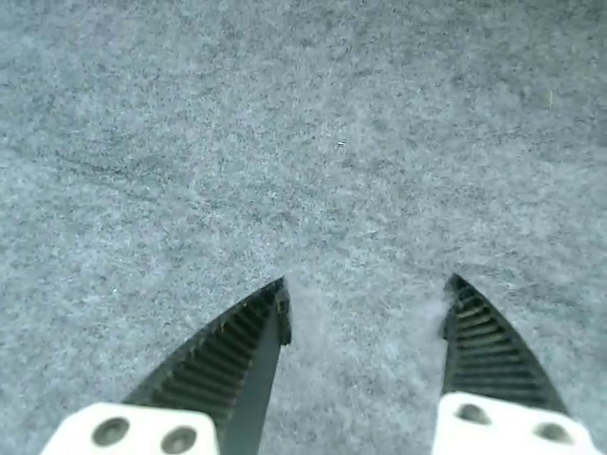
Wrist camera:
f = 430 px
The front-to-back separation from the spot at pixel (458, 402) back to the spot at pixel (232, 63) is 0.127 meters.
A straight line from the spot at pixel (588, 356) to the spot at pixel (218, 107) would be 0.184 meters long.
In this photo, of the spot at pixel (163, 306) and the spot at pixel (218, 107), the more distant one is the spot at pixel (218, 107).
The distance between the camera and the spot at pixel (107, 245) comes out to 0.173 meters.
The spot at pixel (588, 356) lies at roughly 0.166 meters from the camera.
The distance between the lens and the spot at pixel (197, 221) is 0.177 meters.
